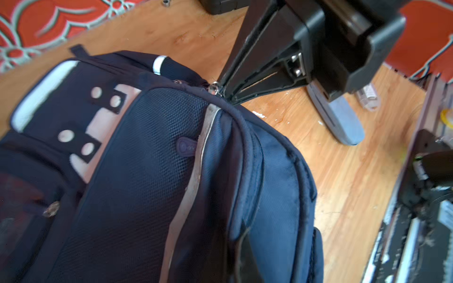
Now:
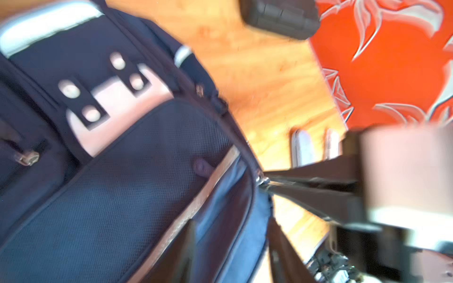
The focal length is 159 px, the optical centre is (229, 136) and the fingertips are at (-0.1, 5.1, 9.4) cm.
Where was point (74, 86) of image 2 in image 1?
[70, 132]
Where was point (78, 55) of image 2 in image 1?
[68, 105]
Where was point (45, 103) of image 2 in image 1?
[52, 156]
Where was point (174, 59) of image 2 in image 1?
[152, 70]
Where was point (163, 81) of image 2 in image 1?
[135, 86]
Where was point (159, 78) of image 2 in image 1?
[132, 86]
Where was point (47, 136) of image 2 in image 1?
[59, 183]
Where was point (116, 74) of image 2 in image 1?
[100, 105]
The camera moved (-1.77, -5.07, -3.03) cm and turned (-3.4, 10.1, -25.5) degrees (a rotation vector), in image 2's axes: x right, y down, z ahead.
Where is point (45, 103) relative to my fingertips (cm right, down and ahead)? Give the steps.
Match in image 1: (52, 156)
Lens distortion: small
Corrected for the turn = (52, 156) rotated by (3.4, -10.1, 25.5) degrees = (-15, 44)
Shift in x = -15 - 45 = -60 px
Pixels from centre = -15 - 229 = -244 px
Depth = (focal length × move right - pixels from centre × move ahead) / shift = (159 × (-1.77) - (-244) × (-3.03)) / (-60) = (-281.43 - 739.32) / (-60) = -1020.75 / (-60) = 17.0 cm
Right of the camera ≈ -19.8 cm
Down from the camera ≈ -3.2 cm
From the fingertips = (right, down, depth) - fingertips = (-19.8, -3.2, 17.0) - (-0.1, 5.1, 9.4) = (-19.7, -8.3, 7.6) cm
Between the fingers? no
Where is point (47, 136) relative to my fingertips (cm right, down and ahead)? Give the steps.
Match in image 1: (59, 183)
Lens distortion: small
Corrected for the turn = (59, 183) rotated by (3.4, -10.1, 25.5) degrees = (-18, 80)
Shift in x = -18 - 47 = -65 px
Pixels from centre = -18 - 229 = -247 px
Depth = (focal length × move right - pixels from centre × move ahead) / shift = (159 × (-1.77) - (-247) × (-3.03)) / (-65) = (-281.43 - 748.41) / (-65) = -1029.84 / (-65) = 15.8 cm
Right of the camera ≈ -18.2 cm
Down from the camera ≈ 0.1 cm
From the fingertips = (right, down, depth) - fingertips = (-18.2, 0.1, 15.8) - (-0.1, 5.1, 9.4) = (-18.1, -5.0, 6.4) cm
Between the fingers? no
